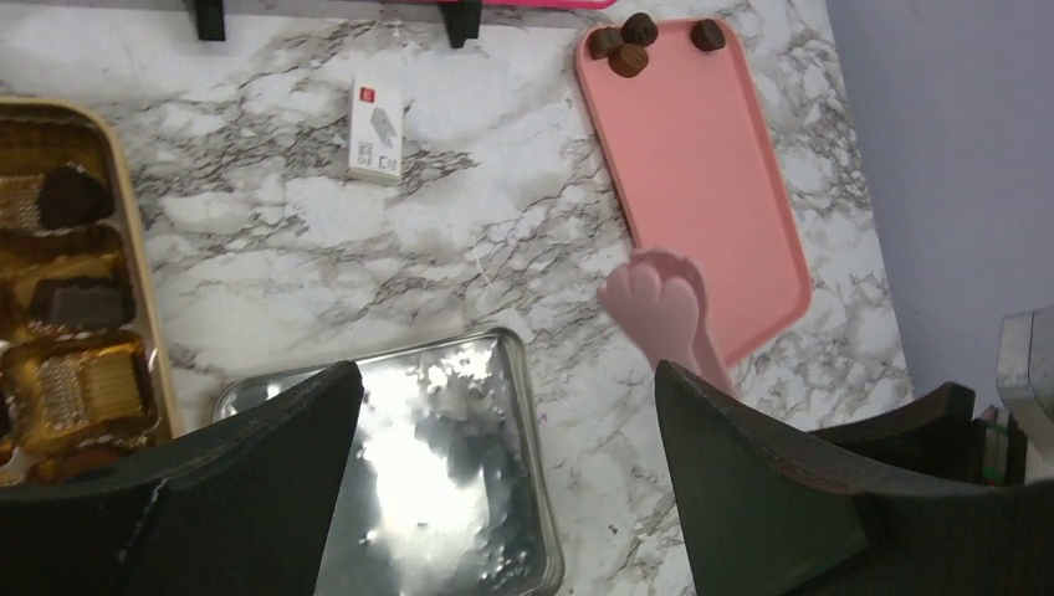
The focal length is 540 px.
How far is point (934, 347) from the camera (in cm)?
68.9
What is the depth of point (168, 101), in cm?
27.2
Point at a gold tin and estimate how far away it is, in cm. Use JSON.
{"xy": [56, 135], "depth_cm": 21.5}
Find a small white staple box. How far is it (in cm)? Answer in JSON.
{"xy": [374, 123], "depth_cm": 31.4}
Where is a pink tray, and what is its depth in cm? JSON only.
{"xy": [679, 121], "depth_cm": 48.5}
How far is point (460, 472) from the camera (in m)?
0.338
